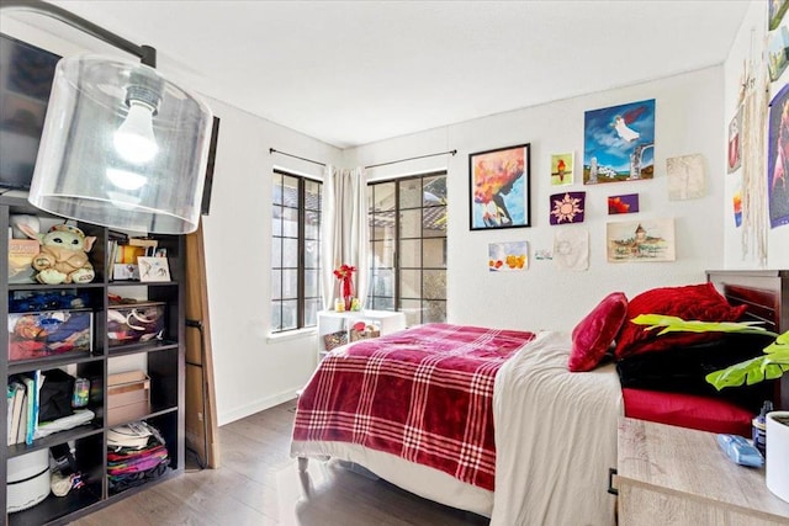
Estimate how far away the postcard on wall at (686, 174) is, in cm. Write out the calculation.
Edges: (686, 154), (686, 200)
Physical span ≈ 31.6 cm
Span in the image = 200 - 154 = 46 px
Focal length ≈ 380 px
Distance from the camera = focal length × physical span / span in the image = 380 × 31.6 / 46 = 261.0 cm
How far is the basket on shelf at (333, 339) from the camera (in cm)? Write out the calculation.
Edges: (323, 343), (348, 335)
Physical span ≈ 26.4 cm
Span in the image = √((348 - 323)² + (343 - 335)²) = 26 px
Distance from the camera = focal length × physical span / span in the image = 380 × 26.4 / 26 = 385.8 cm
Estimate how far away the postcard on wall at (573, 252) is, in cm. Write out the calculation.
Edges: (571, 227), (571, 270)
Physical span ≈ 33.8 cm
Span in the image = 270 - 227 = 43 px
Distance from the camera = focal length × physical span / span in the image = 380 × 33.8 / 43 = 298.7 cm
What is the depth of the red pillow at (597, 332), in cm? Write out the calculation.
Edges: (623, 292), (571, 371)
Physical span ≈ 43.5 cm
Span in the image = √((623 - 571)² + (371 - 292)²) = 95 px
Distance from the camera = focal length × physical span / span in the image = 380 × 43.5 / 95 = 174.0 cm
